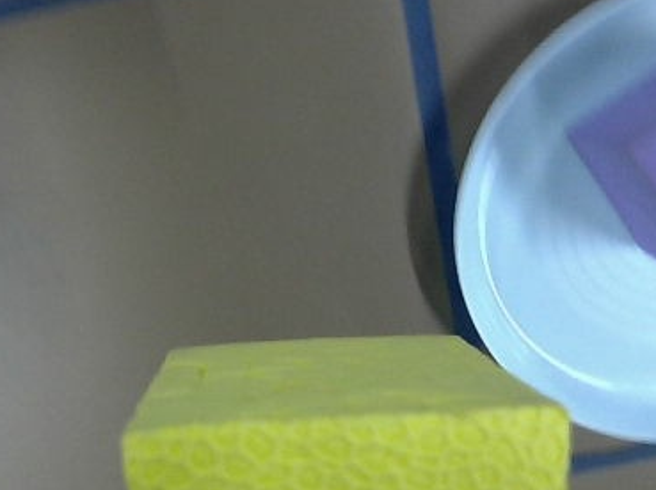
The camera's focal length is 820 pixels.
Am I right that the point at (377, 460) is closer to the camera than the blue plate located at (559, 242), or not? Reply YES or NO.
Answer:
YES.
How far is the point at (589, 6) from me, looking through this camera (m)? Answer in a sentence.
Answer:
From the viewpoint of this photo, the point at (589, 6) is 0.318 metres away.
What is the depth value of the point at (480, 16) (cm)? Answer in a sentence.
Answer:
From the lens, the point at (480, 16) is about 31.6 centimetres away.
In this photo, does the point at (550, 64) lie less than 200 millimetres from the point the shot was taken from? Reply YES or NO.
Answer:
NO.
